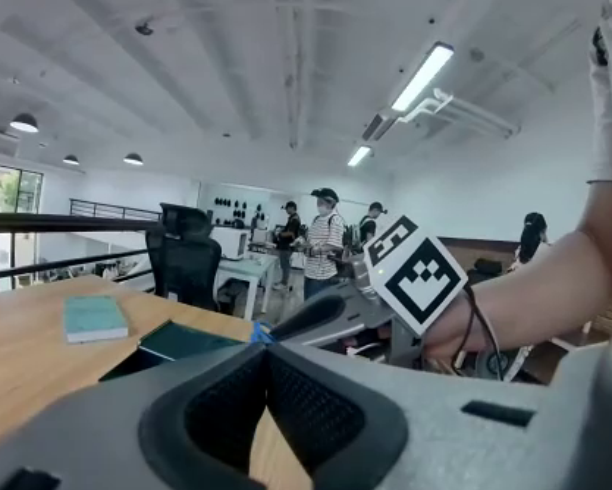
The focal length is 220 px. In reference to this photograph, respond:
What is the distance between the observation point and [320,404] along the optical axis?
7.6 centimetres

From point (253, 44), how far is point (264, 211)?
3.881 metres

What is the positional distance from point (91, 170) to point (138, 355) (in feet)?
26.877

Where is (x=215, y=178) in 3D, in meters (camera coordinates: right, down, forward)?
(-2.411, -1.823, 5.461)

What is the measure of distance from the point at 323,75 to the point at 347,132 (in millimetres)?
1925

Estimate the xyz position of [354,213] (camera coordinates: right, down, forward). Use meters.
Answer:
(1.288, -0.825, 5.889)

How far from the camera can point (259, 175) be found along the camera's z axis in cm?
560.3

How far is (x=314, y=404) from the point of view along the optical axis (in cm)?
7.8

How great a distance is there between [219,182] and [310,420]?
6.135m

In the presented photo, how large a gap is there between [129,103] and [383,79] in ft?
17.642

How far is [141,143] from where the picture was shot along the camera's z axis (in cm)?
513.4

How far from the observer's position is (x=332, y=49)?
2354mm

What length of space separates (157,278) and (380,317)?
1.356 metres

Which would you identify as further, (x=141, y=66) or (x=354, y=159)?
(x=354, y=159)

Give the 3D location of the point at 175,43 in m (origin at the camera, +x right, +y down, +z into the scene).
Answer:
(-1.803, -3.077, 2.209)

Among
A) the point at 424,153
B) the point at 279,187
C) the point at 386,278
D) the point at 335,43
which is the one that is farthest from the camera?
the point at 279,187

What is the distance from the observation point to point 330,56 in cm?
249.5

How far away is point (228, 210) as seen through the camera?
561.7cm

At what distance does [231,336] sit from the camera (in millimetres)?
650

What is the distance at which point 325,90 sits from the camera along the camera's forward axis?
3.318 meters

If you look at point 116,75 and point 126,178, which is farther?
point 126,178

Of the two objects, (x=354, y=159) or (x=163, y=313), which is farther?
(x=354, y=159)

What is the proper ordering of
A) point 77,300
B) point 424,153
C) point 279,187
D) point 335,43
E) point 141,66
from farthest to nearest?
point 279,187
point 424,153
point 141,66
point 335,43
point 77,300
